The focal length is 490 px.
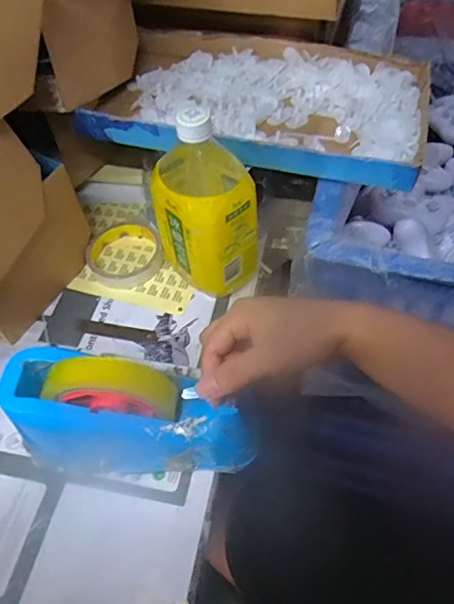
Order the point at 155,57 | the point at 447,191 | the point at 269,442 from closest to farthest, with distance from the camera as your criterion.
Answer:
1. the point at 269,442
2. the point at 155,57
3. the point at 447,191

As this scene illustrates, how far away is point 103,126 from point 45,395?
0.299 meters

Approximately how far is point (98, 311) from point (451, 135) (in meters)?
0.741

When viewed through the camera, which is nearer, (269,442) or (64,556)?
(64,556)

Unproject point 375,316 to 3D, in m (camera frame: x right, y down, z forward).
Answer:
(0.108, 0.010, 0.354)

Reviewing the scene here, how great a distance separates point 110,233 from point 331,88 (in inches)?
12.27

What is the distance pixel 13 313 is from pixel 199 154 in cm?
25.2

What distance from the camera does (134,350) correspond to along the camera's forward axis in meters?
0.516

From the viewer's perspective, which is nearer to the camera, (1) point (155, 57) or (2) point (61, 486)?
(2) point (61, 486)

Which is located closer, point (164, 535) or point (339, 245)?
point (164, 535)

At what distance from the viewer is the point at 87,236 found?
22.09 inches

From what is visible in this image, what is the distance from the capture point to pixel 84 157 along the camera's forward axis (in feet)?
2.026

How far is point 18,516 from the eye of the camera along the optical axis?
0.417 m

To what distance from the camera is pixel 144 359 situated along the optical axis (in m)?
0.506

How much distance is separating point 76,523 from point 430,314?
1.253 ft

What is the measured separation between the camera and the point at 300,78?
57.4 centimetres

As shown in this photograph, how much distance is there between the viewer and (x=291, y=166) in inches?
19.39

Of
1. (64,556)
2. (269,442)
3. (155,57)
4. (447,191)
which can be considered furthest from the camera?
(447,191)

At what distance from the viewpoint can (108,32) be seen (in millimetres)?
539

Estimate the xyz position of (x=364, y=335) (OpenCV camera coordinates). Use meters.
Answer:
(0.098, 0.024, 0.348)

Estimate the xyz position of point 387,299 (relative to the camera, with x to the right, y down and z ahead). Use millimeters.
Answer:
(152, -2, 462)

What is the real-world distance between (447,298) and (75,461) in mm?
365

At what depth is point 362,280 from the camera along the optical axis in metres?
0.449
